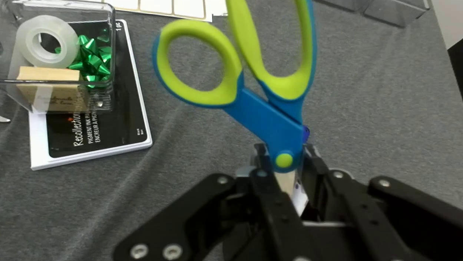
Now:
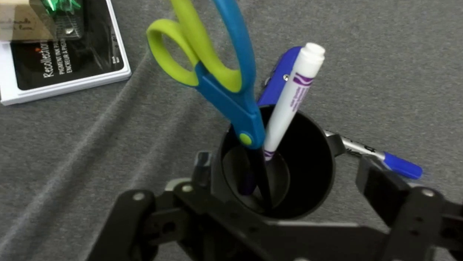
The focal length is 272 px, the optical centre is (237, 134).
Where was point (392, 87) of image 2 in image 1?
[377, 165]
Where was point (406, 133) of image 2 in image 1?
hidden
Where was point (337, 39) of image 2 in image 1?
[330, 119]
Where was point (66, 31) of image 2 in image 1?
[98, 103]
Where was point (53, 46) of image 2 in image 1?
[85, 117]
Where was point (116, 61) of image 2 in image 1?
[140, 133]
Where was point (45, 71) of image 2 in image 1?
[75, 140]
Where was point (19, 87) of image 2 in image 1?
[50, 154]
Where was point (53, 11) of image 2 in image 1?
[90, 85]
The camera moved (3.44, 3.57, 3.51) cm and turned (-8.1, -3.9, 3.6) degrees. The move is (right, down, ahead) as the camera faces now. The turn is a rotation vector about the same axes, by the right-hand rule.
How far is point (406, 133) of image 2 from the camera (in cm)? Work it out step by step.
Same point in image 1: hidden, so can't triangulate
Estimated depth ≈ 33.7 cm
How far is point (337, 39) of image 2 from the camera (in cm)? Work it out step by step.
Same point in image 1: (330, 119)
Lens distortion: small
Without the rotation = (330, 119) rotated by (8.1, 3.9, -3.6) degrees = (351, 72)
Parallax in y = 72 - 39 = 33 px
Pixels from centre = 72 - 134 = -62 px
Depth = (focal length · move down - pixels from centre · move ahead) / parallax = (272 · 3.57 - (-62) · 3.51) / 33 = (971.04 - (-217.62)) / 33 = 1188.66 / 33 = 36.0 cm
